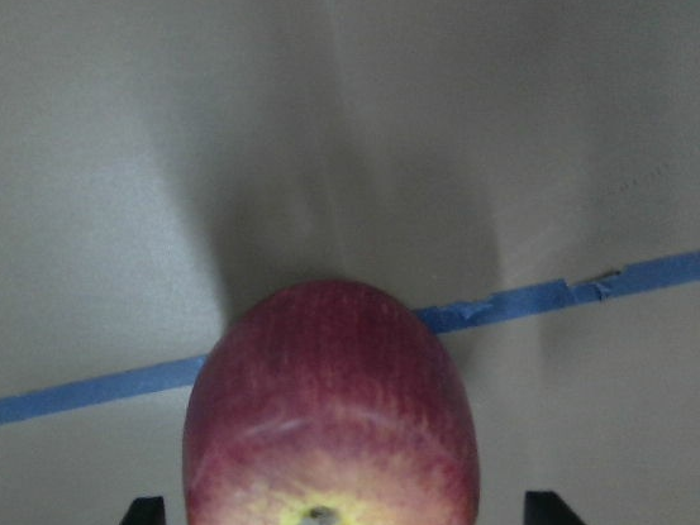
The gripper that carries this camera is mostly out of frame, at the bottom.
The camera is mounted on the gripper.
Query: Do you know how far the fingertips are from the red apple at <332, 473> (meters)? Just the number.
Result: 0.047
